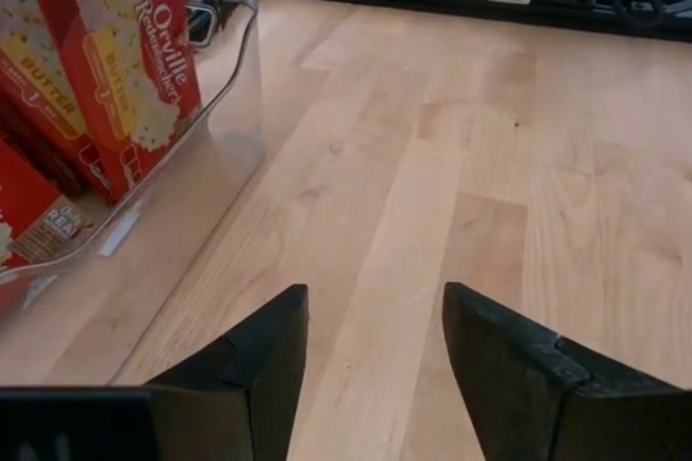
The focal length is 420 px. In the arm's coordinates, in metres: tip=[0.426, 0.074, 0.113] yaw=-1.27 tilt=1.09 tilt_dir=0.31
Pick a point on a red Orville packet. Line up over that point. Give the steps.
Red Orville packet: pixel (1, 31)
Going straight down, the gripper lands at: (366, 441)
Gap right in the image ≈ -0.194 m
Gap up in the image ≈ 0.173 m
Image right, in the arm's axes = (cos(yaw), sin(yaw)) = (cos(-1.27), sin(-1.27)) = (0.296, -0.955)
Image up, in the arm's axes = (-sin(yaw), cos(yaw)) = (0.955, 0.296)
Move = gap right * image right + gap up * image up = -0.194 * (0.296, -0.955) + 0.173 * (0.955, 0.296) = (0.108, 0.236) m
Goal = tip + move = (0.426, 0.074) + (0.108, 0.236) = (0.534, 0.310) m
Distance to move = sqrt(0.108^2 + 0.236^2) = 0.260 m
Lined up before the move (within 0.02 m)? 0.260 >= 0.02, so no
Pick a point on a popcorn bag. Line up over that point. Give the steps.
Popcorn bag: pixel (122, 37)
Going straight down, the gripper lands at: (366, 441)
Gap right in the image ≈ -0.132 m
Gap up in the image ≈ 0.177 m
Image right, in the arm's axes = (cos(yaw), sin(yaw)) = (cos(-1.27), sin(-1.27)) = (0.296, -0.955)
Image up, in the arm's axes = (-sin(yaw), cos(yaw)) = (0.955, 0.296)
Move = gap right * image right + gap up * image up = -0.132 * (0.296, -0.955) + 0.177 * (0.955, 0.296) = (0.130, 0.178) m
Goal = tip + move = (0.426, 0.074) + (0.130, 0.178) = (0.556, 0.252) m
Distance to move = sqrt(0.130^2 + 0.178^2) = 0.220 m
Lined up before the move (within 0.02 m)? 0.220 >= 0.02, so no
